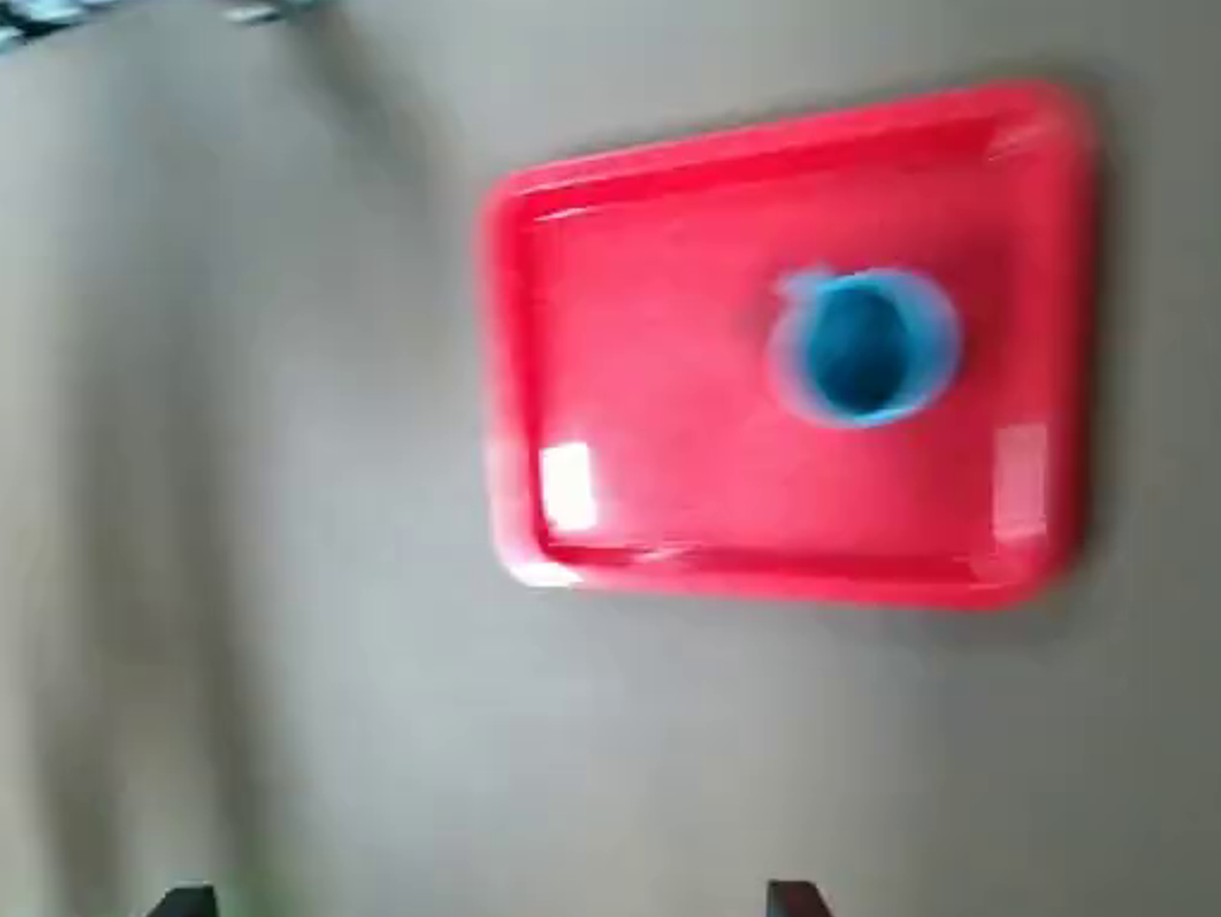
Find the distance between the red tray and the camera. A rough figure will do. Reply in plain English.

It's roughly 60 cm from the lens.

The red tray: how wide? A rough figure will do. Reply in plain English.

I'd put it at 34 cm.

